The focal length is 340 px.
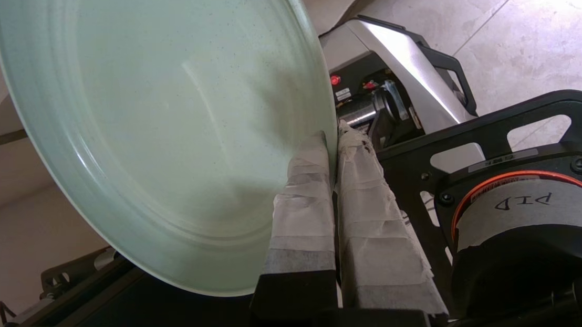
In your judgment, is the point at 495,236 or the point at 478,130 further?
the point at 478,130

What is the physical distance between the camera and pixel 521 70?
37.01 inches

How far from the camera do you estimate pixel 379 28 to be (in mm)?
827

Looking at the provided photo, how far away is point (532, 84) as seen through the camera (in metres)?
0.945

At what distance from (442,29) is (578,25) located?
0.335m

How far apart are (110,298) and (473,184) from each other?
0.306 metres

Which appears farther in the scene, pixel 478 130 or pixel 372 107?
pixel 372 107

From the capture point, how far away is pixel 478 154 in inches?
8.93

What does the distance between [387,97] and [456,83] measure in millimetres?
177

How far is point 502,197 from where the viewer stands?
0.189 meters

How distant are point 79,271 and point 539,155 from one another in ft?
2.031

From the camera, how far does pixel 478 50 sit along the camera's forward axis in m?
0.963

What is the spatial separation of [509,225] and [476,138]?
0.073 metres

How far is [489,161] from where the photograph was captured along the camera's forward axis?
0.221m

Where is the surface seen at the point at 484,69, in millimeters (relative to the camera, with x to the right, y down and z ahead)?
(580, -283, 977)

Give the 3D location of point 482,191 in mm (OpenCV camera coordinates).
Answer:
(122, 18, 209)

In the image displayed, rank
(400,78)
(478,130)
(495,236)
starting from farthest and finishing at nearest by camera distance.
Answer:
(400,78) > (478,130) > (495,236)

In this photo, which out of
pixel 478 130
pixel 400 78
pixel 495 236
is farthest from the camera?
pixel 400 78

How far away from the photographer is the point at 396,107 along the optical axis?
911 millimetres

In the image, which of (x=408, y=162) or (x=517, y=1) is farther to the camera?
(x=517, y=1)

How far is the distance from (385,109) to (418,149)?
736 millimetres

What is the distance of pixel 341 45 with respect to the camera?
0.879 metres

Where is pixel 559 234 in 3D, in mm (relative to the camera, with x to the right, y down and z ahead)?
(127, 34, 154)
